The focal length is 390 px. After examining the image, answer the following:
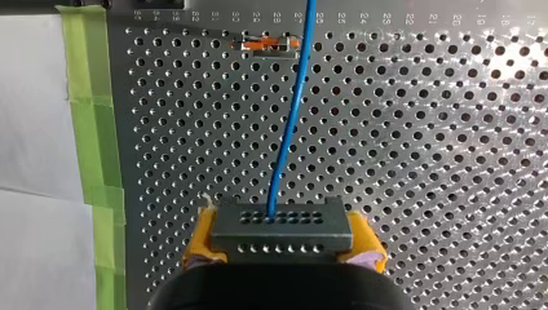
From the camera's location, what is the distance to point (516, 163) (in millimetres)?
368

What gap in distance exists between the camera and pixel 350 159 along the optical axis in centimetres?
39.3

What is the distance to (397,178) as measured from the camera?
1.281 ft

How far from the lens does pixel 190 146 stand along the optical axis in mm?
417

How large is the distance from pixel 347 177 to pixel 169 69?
0.212 m

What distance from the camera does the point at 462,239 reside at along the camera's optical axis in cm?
39.8

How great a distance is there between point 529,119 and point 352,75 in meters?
0.165

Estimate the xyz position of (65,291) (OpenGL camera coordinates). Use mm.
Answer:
(-274, -163, -508)

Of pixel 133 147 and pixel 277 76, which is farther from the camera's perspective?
pixel 133 147

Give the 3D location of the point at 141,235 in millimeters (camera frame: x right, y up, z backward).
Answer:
(-158, -82, -459)

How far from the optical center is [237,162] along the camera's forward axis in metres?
0.418

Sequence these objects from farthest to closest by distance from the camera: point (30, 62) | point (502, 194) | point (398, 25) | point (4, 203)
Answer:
point (4, 203)
point (30, 62)
point (502, 194)
point (398, 25)

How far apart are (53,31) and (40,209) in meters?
0.212

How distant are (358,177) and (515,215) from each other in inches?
6.08

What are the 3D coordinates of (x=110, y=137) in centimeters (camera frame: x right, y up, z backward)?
(-18.1, 3.1, -42.9)

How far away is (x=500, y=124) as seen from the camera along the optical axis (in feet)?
1.184

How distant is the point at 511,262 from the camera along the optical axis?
1.301 feet

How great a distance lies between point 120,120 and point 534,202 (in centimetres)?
42.7

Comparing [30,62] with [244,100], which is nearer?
[244,100]

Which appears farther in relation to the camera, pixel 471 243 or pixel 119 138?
pixel 119 138

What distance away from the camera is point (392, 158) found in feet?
1.266

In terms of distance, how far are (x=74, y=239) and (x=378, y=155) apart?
0.374m

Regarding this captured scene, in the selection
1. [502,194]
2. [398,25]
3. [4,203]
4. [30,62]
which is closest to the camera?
[398,25]
